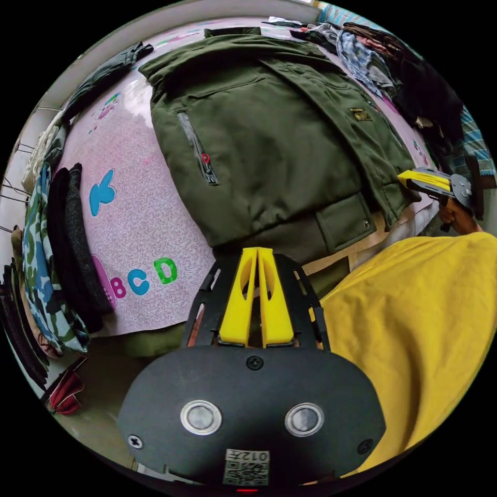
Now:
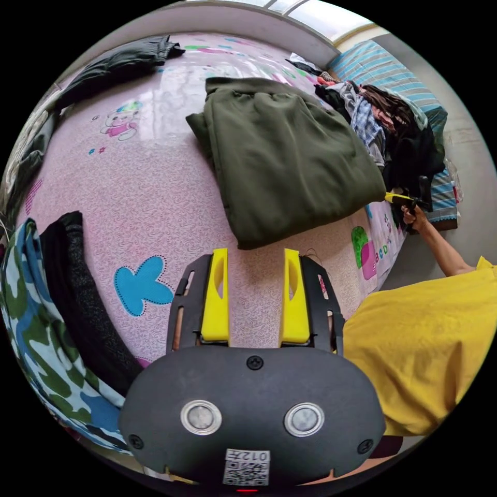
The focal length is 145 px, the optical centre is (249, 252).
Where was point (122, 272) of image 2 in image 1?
[94, 187]
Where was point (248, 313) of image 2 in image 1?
[165, 203]
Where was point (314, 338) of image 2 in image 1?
on the gripper
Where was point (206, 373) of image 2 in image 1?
on the gripper
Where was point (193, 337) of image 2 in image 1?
on the gripper
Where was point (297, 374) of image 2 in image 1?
on the gripper
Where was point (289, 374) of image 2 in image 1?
on the gripper
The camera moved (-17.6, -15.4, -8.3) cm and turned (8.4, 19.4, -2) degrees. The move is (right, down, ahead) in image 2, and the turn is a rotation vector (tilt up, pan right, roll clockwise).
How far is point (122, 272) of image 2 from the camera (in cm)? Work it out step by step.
Same point in image 1: (94, 187)
Lens distortion: too large to triangulate
Depth ≈ 15.6 cm
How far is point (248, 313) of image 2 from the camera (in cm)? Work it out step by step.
Same point in image 1: (165, 203)
Lens distortion: too large to triangulate
Depth ≈ 22.6 cm
